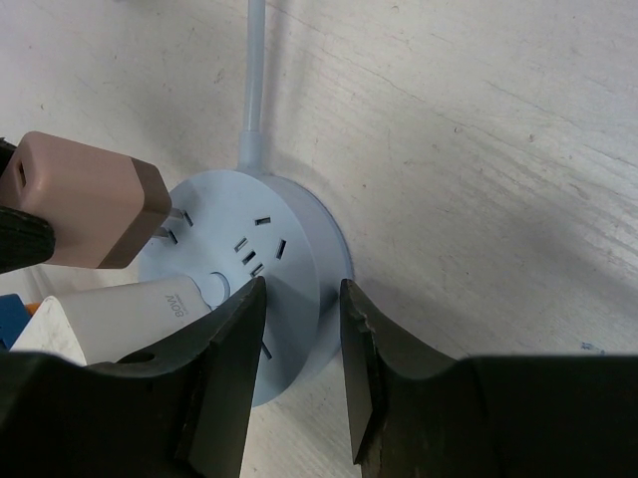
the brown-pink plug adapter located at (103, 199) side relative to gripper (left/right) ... Left
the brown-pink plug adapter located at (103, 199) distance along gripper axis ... 0.7 centimeters
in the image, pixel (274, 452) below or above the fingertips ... Below
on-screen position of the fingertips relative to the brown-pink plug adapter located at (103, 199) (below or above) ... Below
